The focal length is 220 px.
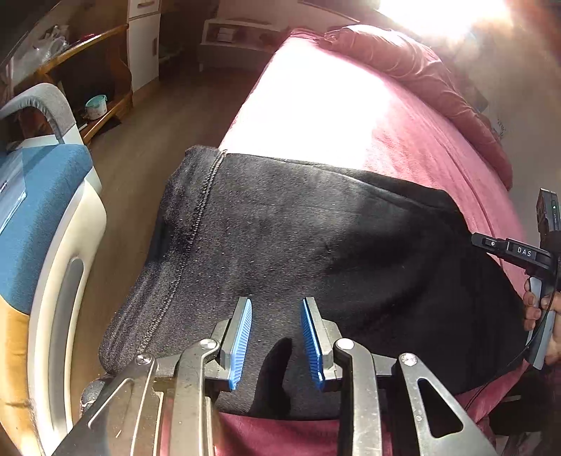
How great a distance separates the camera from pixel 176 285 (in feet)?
0.44

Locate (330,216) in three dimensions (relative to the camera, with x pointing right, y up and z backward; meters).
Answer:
(0.044, 0.022, -0.176)

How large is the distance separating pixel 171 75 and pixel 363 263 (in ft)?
5.76

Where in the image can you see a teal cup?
(95, 106)

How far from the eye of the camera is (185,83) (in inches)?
41.98

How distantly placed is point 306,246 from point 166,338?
0.12 meters

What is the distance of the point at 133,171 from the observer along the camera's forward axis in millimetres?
716

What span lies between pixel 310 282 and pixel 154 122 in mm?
1157

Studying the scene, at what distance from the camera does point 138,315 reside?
11.8 cm

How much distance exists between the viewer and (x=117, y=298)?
531 mm

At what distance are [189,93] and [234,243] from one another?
1366mm

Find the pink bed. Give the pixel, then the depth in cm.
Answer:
[403,122], 42.4 cm

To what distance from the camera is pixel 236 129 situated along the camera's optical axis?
0.23 metres

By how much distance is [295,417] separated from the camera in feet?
0.37

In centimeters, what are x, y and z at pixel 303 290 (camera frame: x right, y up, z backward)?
(1.9, -3.4, -15.1)

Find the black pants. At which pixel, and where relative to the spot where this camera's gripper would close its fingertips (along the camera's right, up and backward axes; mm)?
(315, 239), offset (30, 38, -36)

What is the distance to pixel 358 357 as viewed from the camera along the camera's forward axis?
0.07 meters

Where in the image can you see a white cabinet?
(143, 42)

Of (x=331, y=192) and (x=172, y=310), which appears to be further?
(x=331, y=192)

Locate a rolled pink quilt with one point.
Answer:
[420,81]
